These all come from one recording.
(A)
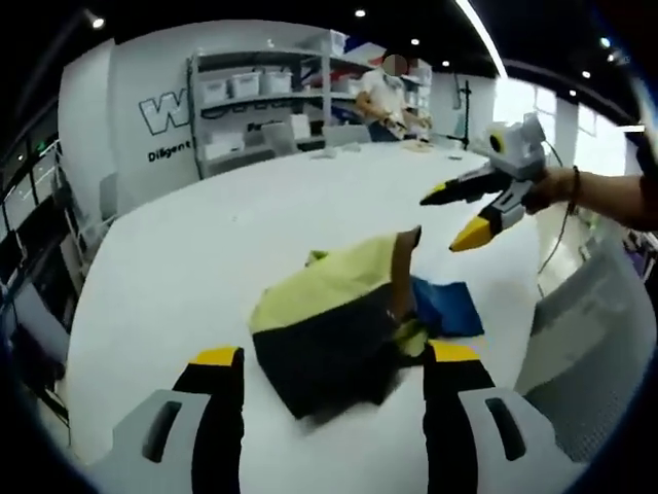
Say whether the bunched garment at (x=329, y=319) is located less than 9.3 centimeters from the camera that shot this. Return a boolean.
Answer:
False
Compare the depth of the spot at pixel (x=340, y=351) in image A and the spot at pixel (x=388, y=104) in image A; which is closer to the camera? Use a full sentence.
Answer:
Checking the spot at pixel (x=340, y=351) in image A against the spot at pixel (x=388, y=104) in image A, the one with less depth is the spot at pixel (x=340, y=351) in image A.
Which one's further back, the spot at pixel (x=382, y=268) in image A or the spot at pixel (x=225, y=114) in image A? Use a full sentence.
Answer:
Between the spot at pixel (x=382, y=268) in image A and the spot at pixel (x=225, y=114) in image A, the object deeper in the scene is the spot at pixel (x=225, y=114) in image A.
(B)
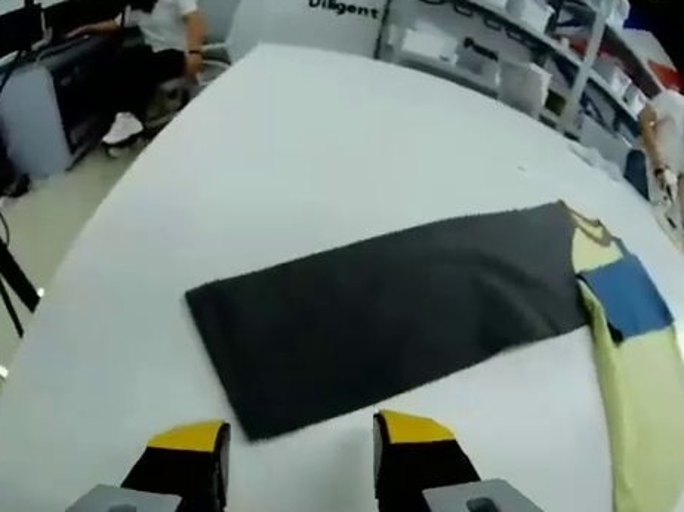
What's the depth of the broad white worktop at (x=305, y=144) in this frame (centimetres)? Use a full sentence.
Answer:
Seen from the camera, the broad white worktop at (x=305, y=144) lies at a depth of 30.3 centimeters.
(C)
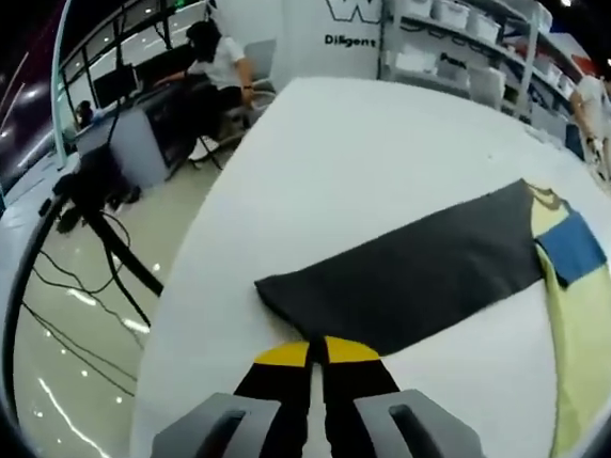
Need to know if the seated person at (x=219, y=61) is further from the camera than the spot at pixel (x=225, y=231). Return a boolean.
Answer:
True
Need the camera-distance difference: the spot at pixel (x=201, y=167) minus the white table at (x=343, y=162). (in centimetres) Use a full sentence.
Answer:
In this image, the spot at pixel (x=201, y=167) is behind the white table at (x=343, y=162) by roughly 143.5 centimeters.
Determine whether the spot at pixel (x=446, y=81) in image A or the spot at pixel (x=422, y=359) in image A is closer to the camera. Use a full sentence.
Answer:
Between the spot at pixel (x=446, y=81) in image A and the spot at pixel (x=422, y=359) in image A, the lens is nearest to the spot at pixel (x=422, y=359) in image A.
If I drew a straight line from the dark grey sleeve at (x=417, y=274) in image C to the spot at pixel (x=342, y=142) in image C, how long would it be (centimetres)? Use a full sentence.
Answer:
The Euclidean distance from the dark grey sleeve at (x=417, y=274) in image C to the spot at pixel (x=342, y=142) in image C measures 24.9 centimeters.
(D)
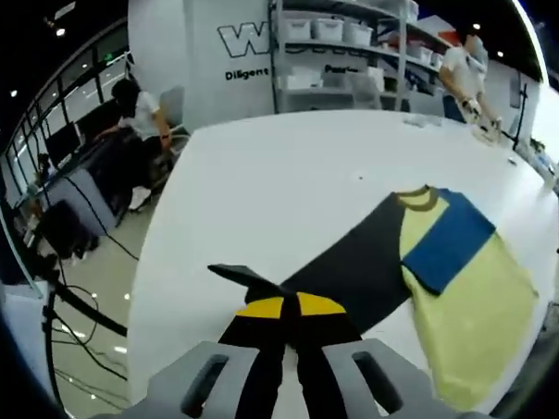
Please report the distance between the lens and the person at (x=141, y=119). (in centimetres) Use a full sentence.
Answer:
The depth of the person at (x=141, y=119) is 122.0 centimeters.
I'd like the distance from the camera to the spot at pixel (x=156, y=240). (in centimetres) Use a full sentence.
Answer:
The camera is separated from the spot at pixel (x=156, y=240) by 32.8 centimeters.
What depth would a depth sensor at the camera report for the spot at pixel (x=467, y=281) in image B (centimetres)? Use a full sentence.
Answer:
The photo places the spot at pixel (x=467, y=281) in image B at a depth of 20.6 centimeters.
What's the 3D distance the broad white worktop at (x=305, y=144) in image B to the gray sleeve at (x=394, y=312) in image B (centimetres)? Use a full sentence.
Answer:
The actual distance between the broad white worktop at (x=305, y=144) in image B and the gray sleeve at (x=394, y=312) in image B is close to 20.3 centimeters.
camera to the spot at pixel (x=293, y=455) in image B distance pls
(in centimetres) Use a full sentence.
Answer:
The distance between the lens and the spot at pixel (x=293, y=455) in image B is 11.4 centimeters.
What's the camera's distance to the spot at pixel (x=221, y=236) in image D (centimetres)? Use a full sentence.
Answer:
Along the camera's viewing axis, the spot at pixel (x=221, y=236) in image D is 32.6 centimeters out.
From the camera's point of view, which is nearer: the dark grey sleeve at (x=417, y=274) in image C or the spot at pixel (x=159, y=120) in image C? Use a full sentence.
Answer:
Depth-wise, of the dark grey sleeve at (x=417, y=274) in image C and the spot at pixel (x=159, y=120) in image C, the nearer is the dark grey sleeve at (x=417, y=274) in image C.
